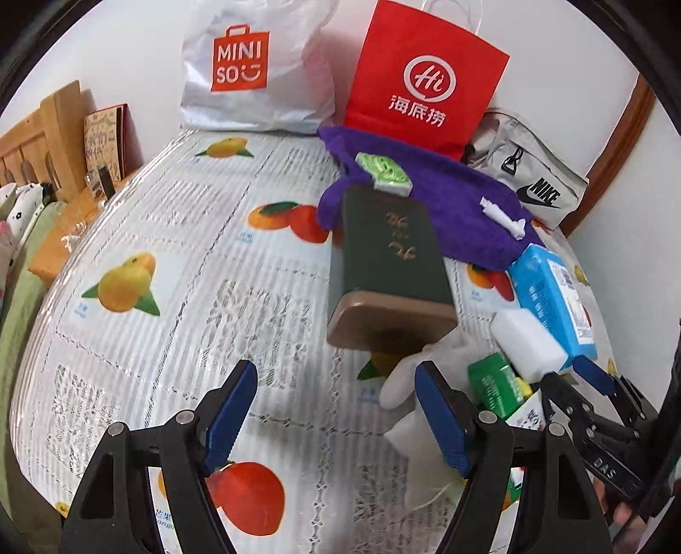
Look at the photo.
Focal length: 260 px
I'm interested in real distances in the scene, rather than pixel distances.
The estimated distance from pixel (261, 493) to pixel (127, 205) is 31.0 centimeters.
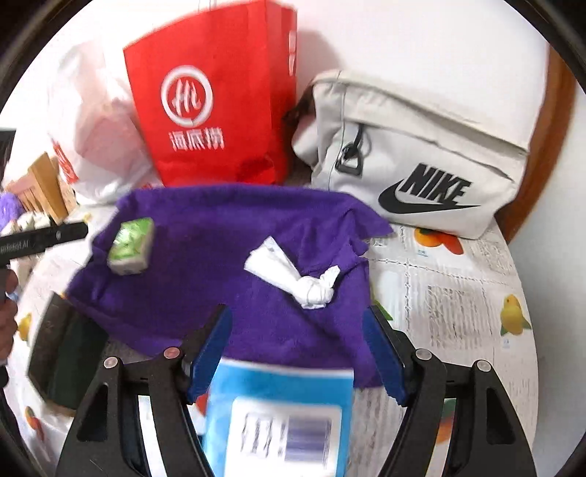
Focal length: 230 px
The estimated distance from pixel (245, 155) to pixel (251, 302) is 18.6 centimeters.
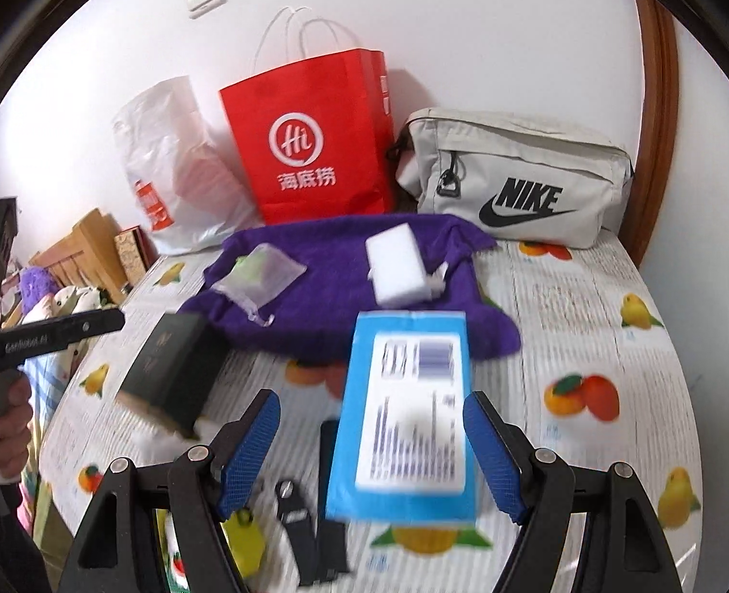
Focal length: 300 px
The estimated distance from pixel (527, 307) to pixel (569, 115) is 37.0 centimeters.
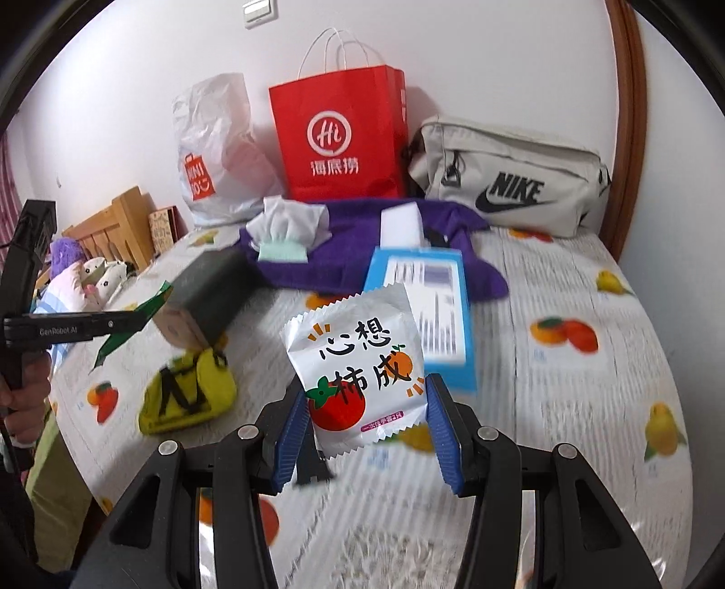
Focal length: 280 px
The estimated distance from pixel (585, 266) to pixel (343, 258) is 36.8 centimeters.
